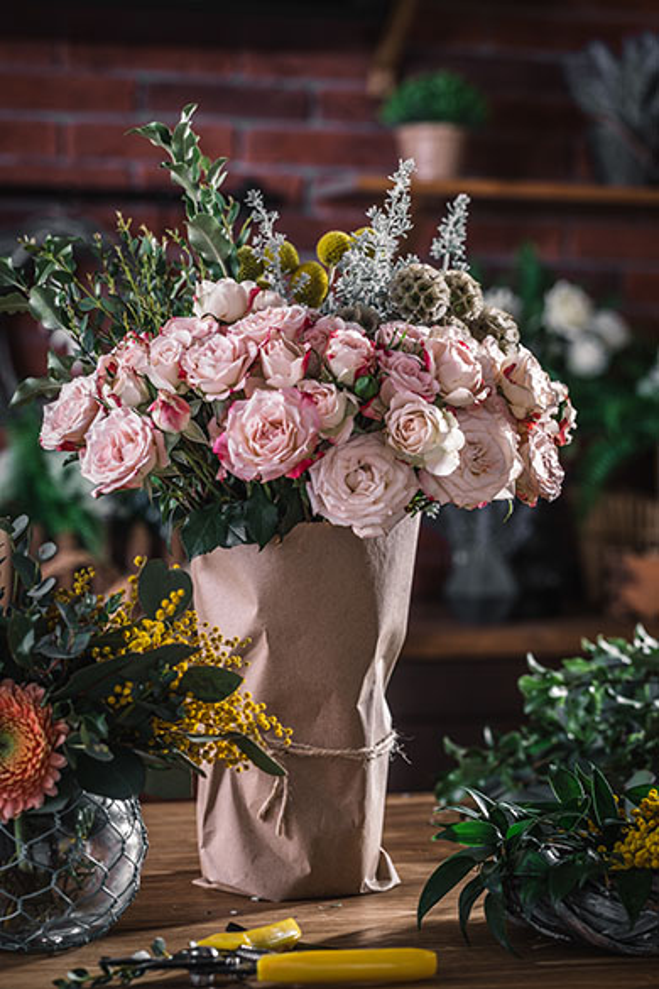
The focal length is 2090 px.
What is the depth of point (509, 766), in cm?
171.9
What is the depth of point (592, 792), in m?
1.32
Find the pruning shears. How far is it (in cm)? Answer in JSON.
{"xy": [279, 959], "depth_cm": 125.7}
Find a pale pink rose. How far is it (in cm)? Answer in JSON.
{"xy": [480, 460], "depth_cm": 135.0}
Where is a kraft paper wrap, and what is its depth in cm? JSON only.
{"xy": [315, 695], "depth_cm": 140.5}
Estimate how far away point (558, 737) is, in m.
1.70
